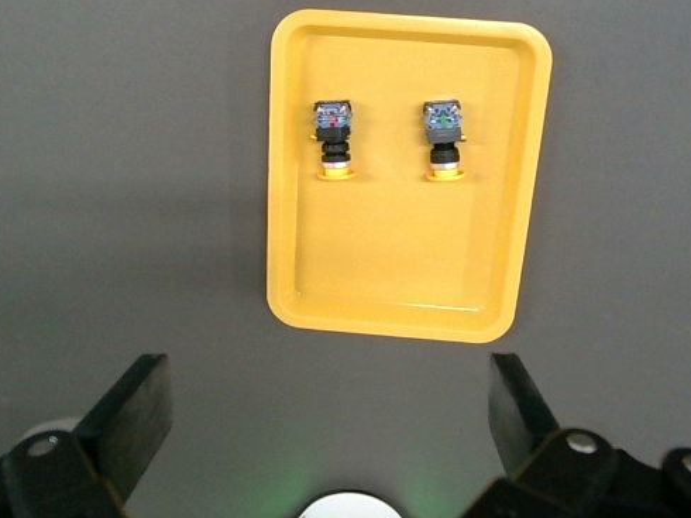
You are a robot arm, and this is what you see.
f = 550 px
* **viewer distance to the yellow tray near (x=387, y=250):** 0.593 m
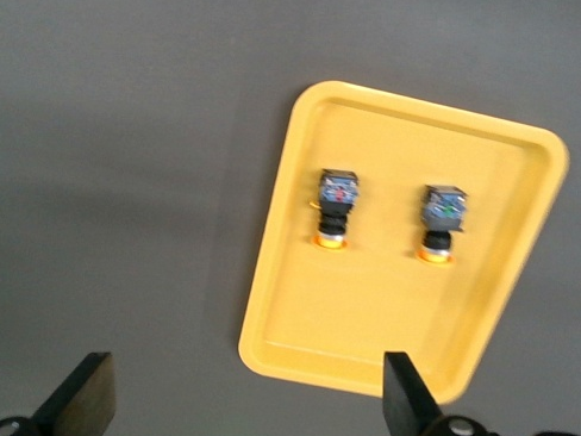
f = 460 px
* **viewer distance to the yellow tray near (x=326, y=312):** 0.526 m
